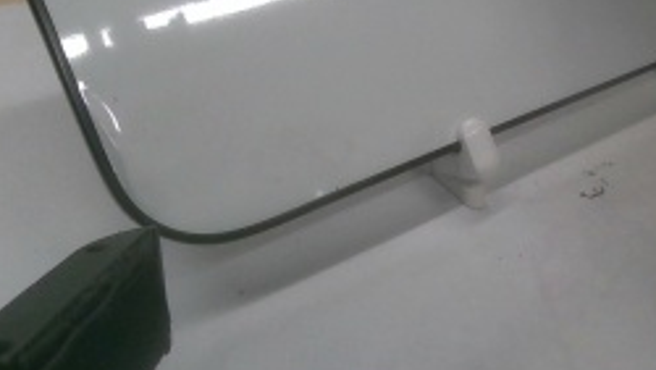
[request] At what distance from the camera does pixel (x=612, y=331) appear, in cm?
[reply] 18.1 centimeters
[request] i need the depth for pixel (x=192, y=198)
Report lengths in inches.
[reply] 6.9 inches
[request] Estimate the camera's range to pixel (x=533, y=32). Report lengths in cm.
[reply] 23.0 centimeters
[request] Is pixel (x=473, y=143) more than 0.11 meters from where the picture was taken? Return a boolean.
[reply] true
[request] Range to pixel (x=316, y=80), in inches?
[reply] 7.5 inches
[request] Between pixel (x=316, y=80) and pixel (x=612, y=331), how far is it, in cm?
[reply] 12.9 centimeters
